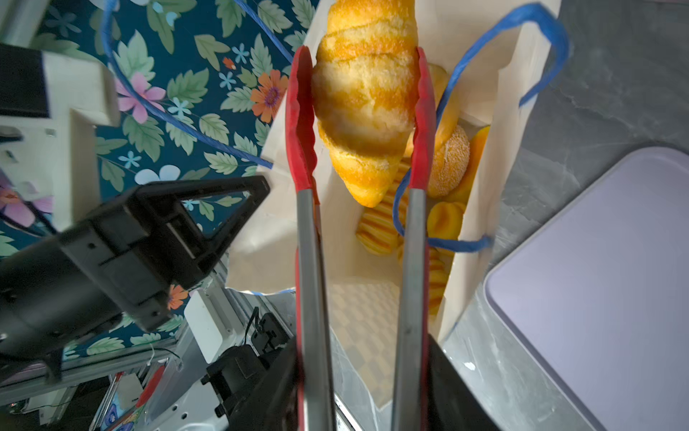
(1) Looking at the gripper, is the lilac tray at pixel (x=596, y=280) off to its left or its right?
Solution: Right.
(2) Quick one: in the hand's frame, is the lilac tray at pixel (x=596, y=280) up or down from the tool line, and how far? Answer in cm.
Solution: Down 12cm.
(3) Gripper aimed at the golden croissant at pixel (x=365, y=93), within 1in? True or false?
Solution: False.
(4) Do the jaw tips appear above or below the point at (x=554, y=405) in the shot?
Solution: Above.
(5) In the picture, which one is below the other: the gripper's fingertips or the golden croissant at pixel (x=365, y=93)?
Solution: The gripper's fingertips.
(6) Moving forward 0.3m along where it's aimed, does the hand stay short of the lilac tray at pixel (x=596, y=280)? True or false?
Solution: False.
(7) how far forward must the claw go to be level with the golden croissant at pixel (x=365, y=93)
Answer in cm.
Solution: About 6cm.
